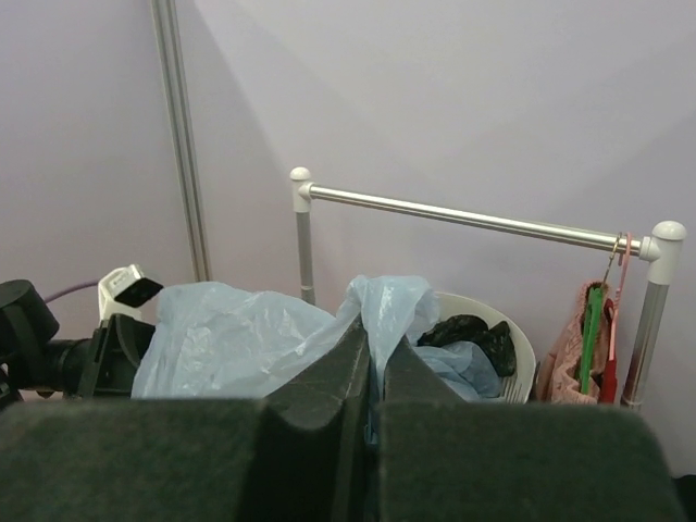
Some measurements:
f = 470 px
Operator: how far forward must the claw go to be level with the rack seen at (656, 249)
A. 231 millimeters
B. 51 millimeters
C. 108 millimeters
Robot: A. 231 millimeters
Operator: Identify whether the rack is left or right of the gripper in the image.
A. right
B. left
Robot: A. right
